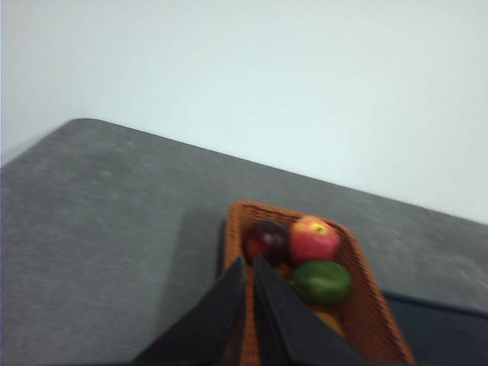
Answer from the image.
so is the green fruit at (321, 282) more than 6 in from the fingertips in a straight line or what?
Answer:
Yes
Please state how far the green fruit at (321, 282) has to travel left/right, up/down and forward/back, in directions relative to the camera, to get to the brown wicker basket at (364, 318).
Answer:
1.9 in right / 1.5 in down / 0.4 in back
